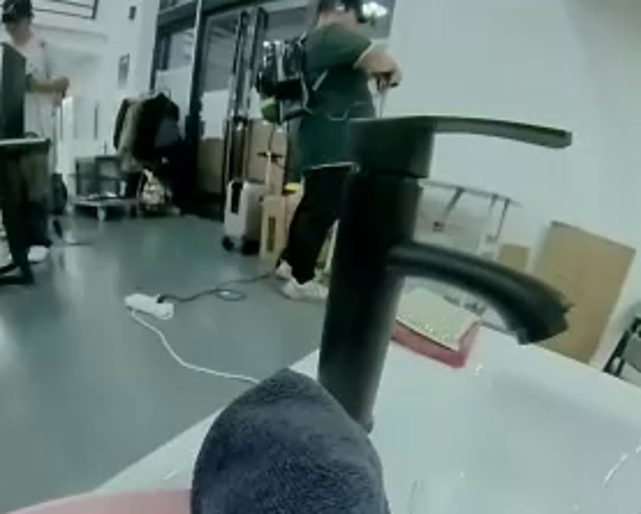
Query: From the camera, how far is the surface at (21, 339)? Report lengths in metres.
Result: 1.137 m
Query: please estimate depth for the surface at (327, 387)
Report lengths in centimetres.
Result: 18.9 cm
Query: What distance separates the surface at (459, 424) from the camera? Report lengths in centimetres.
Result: 23.1 cm
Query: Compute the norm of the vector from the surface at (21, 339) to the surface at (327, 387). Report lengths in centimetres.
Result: 152.3 cm
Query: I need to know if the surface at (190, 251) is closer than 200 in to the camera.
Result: Yes
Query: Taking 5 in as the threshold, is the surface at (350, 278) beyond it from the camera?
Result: Yes
